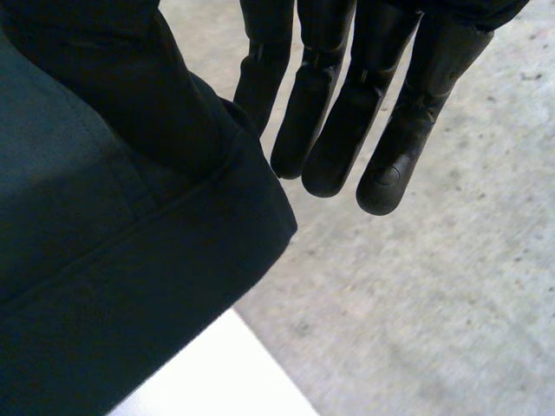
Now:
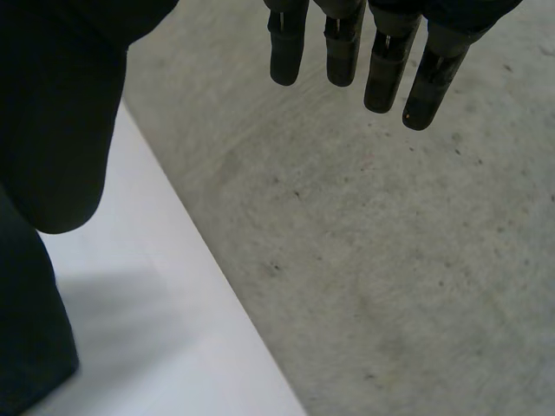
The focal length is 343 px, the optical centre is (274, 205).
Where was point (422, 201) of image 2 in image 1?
[433, 242]
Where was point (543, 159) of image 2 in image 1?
[546, 183]
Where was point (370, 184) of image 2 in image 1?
[379, 233]
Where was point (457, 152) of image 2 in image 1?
[458, 189]
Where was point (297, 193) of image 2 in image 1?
[311, 252]
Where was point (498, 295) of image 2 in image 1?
[529, 326]
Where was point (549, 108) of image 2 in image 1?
[541, 131]
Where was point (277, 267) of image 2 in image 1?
[305, 327]
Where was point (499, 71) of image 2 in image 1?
[483, 103]
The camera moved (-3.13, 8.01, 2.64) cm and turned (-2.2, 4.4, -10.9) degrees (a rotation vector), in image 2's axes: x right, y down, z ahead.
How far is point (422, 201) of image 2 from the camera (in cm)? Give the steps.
Same point in image 1: (433, 242)
Lens distortion: small
Without the rotation = (433, 242) rotated by (2.2, -4.4, 10.9) degrees = (393, 254)
Shift in y = 254 - 201 = 53 px
Pixels from centre = 254 - 205 = 49 px
Depth = (focal length * move down - pixels from centre * move ahead) / shift = (343 * 8.01 - 49 * 2.64) / 53 = (2747.43 - 129.36) / 53 = 2618.07 / 53 = 49.4 cm
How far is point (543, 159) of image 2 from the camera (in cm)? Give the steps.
Same point in image 1: (546, 183)
Lens distortion: small
Without the rotation = (546, 183) rotated by (2.2, -4.4, 10.9) degrees = (506, 218)
Shift in y = 218 - 159 = 59 px
Pixels from centre = 218 - 205 = 13 px
Depth = (focal length * move down - pixels from centre * move ahead) / shift = (343 * 8.01 - 13 * 2.64) / 59 = (2747.43 - 34.32) / 59 = 2713.11 / 59 = 46.0 cm
